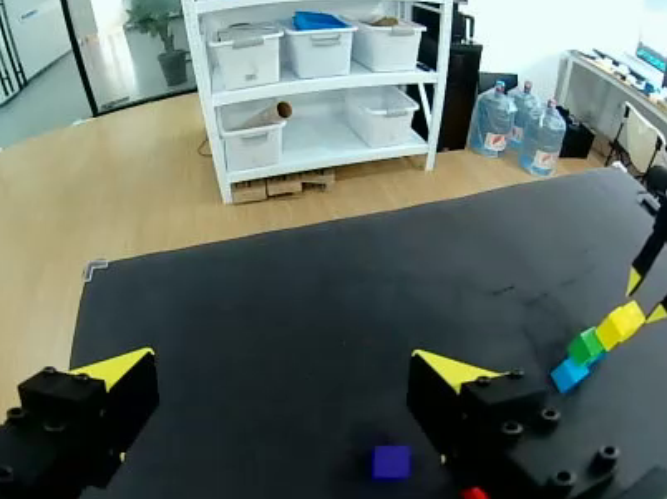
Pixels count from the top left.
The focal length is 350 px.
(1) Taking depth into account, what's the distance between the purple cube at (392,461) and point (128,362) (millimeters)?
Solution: 247 millimeters.
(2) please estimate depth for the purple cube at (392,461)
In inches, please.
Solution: 9.9 inches.
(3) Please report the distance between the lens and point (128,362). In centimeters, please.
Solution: 8.7 centimeters.
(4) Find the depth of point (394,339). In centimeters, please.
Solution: 37.1 centimeters.
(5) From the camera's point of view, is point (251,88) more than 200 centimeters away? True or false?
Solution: False.
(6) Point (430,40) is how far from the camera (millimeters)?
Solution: 1482 millimeters.
